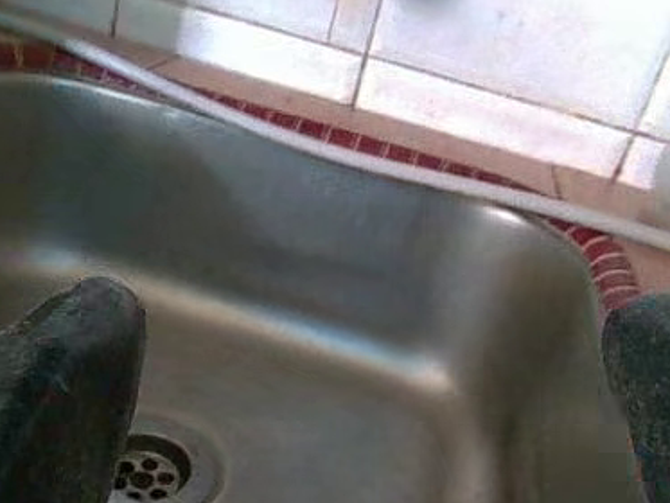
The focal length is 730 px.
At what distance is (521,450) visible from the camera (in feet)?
1.30

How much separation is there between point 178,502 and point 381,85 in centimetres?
31.9

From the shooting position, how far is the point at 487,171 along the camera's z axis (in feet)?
1.58

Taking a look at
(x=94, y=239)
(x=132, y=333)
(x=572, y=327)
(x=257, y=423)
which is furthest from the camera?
(x=94, y=239)

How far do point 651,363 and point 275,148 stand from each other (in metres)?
0.39

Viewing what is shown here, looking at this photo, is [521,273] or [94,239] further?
[94,239]

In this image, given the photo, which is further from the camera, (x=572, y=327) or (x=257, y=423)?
(x=257, y=423)

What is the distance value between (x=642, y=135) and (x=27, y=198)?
0.43 metres

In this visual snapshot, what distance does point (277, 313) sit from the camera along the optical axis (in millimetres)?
512

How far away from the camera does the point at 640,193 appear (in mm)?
514

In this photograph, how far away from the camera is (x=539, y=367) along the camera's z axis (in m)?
0.41

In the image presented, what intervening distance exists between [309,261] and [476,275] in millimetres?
112

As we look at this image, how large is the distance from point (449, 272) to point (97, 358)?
40.3cm

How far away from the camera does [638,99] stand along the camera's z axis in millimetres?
507

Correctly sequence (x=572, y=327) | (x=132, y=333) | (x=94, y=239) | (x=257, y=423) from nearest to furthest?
(x=132, y=333)
(x=572, y=327)
(x=257, y=423)
(x=94, y=239)

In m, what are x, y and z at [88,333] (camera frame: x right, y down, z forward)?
(-0.028, 0.009, 0.081)

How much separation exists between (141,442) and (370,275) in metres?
0.18

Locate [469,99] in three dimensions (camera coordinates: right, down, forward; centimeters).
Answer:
(9.6, -10.9, 52.6)

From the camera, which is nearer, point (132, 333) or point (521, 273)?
point (132, 333)

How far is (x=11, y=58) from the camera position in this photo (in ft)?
1.54

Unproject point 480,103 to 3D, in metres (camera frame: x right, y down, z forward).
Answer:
(0.103, -0.107, 0.526)

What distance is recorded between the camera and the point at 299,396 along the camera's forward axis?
18.66 inches

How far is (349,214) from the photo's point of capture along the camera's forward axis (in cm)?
47.5
